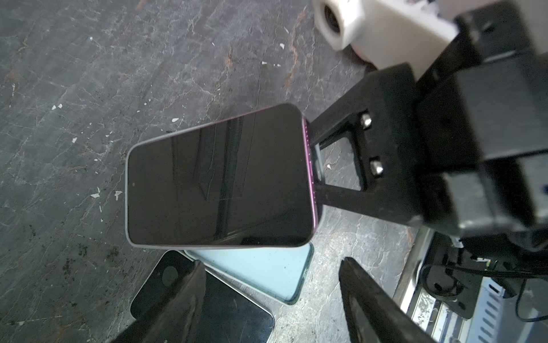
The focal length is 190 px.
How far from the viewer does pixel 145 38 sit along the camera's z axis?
0.297 m

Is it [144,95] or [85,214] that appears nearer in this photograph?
[85,214]

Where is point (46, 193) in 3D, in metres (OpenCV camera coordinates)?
(-0.269, 0.034, 0.226)

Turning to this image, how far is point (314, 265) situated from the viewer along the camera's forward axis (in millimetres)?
242

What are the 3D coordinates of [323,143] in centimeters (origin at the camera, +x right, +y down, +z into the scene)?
(3.1, -1.1, 12.0)

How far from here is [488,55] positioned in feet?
0.187

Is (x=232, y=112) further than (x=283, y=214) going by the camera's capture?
Yes

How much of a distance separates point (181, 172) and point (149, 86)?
0.213m

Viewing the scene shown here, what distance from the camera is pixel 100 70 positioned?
10.79 inches

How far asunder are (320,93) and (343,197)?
0.250 metres

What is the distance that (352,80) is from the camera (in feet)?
1.066

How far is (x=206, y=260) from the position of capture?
0.744 feet

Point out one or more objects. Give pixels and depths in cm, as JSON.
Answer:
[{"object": "purple-edged phone", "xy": [219, 177], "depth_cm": 12.3}]

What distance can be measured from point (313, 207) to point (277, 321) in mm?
193

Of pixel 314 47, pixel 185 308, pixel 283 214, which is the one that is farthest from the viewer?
pixel 314 47

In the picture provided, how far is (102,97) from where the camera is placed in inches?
10.41

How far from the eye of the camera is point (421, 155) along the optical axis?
8.0 cm

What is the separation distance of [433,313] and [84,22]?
0.622m
